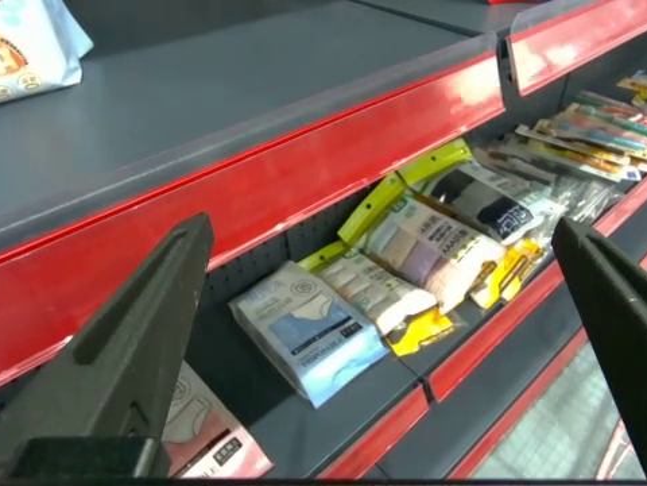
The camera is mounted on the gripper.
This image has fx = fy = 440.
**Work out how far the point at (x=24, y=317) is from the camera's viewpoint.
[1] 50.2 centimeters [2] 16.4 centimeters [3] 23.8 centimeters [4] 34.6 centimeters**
2

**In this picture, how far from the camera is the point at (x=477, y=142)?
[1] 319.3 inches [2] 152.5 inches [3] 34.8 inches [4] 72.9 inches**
3

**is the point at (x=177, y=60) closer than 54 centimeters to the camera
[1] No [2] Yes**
2

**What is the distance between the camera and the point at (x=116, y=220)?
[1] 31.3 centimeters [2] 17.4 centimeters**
2

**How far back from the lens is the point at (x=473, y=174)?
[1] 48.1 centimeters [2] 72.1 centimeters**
2

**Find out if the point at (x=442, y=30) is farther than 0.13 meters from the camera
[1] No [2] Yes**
2

